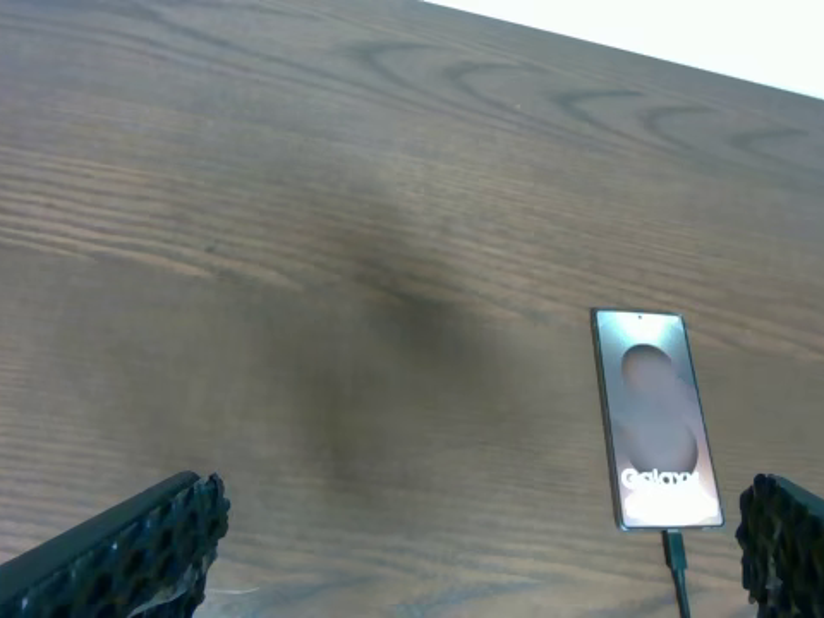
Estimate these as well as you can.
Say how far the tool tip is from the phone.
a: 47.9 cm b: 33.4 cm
b: 33.4 cm
